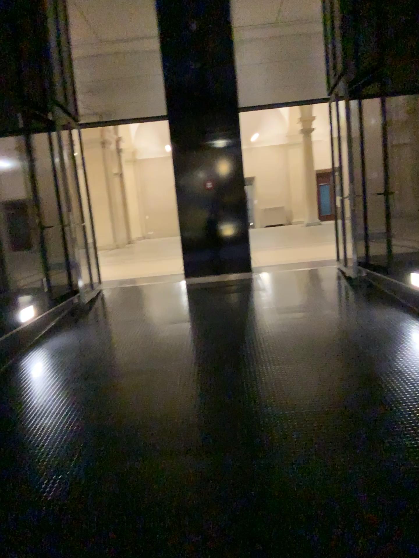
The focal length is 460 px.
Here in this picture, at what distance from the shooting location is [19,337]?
4.45 metres

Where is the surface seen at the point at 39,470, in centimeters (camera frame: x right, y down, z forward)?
(-92, 107, 251)

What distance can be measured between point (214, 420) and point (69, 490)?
93 cm

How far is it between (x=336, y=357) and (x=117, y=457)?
1879mm

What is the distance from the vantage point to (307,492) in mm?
2129

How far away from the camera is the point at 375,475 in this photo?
222 centimetres

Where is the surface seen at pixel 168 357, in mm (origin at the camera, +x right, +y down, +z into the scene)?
(-349, 729, 3998)

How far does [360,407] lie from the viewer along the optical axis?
290 centimetres

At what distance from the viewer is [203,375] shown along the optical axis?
360 cm

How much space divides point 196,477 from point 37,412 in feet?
4.58

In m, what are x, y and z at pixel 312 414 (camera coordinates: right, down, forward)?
(0.64, 0.87, 2.86)

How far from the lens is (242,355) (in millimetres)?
3900

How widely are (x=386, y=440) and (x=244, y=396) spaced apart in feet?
3.19

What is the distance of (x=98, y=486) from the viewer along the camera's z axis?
7.73ft

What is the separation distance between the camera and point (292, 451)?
250 cm

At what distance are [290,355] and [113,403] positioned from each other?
1444 mm

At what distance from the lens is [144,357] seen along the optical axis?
159 inches
